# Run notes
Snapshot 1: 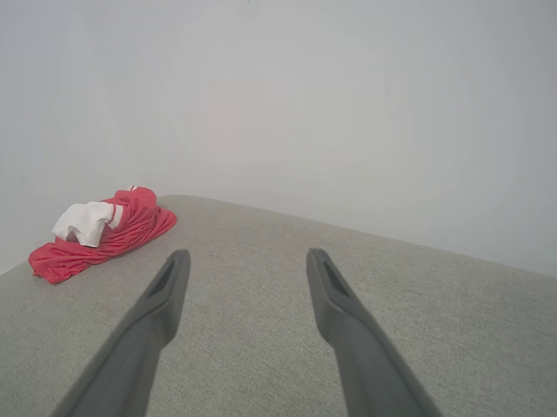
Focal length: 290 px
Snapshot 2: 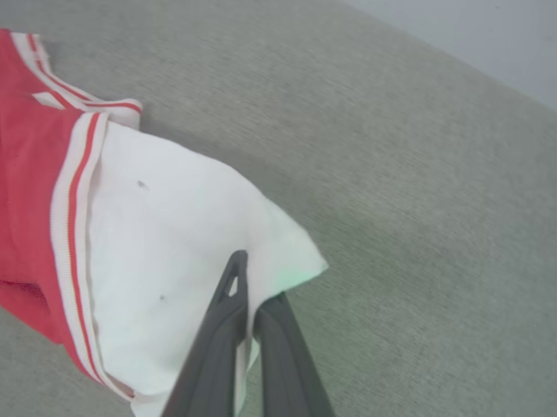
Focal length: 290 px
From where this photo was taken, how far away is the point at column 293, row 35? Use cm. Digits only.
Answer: 22.9
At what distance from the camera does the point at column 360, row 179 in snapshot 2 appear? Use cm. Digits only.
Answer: 20.8
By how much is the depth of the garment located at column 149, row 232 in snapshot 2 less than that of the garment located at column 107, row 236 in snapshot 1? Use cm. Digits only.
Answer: 25.0
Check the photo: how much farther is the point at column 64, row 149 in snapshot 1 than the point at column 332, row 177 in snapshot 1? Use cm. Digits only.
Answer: 23.5
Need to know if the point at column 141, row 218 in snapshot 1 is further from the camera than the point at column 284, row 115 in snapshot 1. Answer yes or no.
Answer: no
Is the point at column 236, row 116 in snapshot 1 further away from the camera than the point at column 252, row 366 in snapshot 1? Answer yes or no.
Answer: yes
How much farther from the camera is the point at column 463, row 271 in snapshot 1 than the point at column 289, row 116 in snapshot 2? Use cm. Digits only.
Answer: 14.1
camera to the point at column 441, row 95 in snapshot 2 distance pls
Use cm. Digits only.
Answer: 23.8
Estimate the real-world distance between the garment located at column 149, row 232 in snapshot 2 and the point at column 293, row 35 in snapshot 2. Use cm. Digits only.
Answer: 19.4
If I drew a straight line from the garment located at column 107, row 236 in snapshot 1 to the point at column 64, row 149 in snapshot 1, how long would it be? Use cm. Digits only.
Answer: 63.9
